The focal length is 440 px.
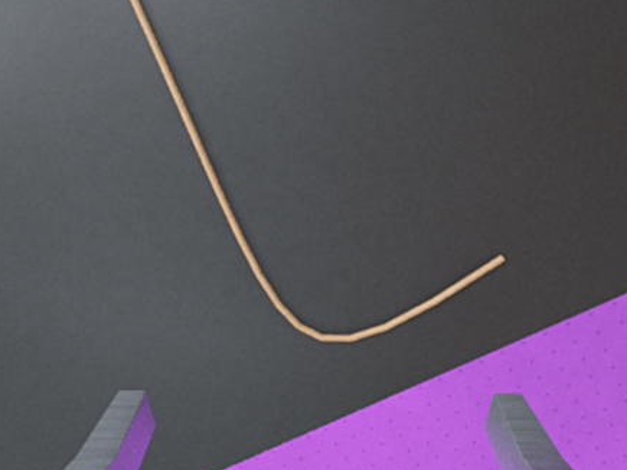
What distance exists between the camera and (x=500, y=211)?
247 mm

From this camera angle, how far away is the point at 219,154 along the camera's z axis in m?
0.25

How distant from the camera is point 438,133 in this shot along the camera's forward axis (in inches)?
9.37

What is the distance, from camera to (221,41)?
0.23m

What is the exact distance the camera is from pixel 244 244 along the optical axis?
0.839 ft

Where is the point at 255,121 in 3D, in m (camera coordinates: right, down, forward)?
(-0.030, -0.059, 0.241)

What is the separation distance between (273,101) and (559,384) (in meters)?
1.04

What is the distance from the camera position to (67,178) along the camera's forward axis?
25.5 cm

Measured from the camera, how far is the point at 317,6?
0.23 metres

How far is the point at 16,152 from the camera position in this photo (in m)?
0.25

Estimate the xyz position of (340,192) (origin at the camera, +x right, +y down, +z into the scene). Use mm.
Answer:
(16, -23, 249)

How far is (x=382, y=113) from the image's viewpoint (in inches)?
9.33

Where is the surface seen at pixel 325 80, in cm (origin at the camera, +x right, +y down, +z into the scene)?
(0.6, -7.9, 23.4)
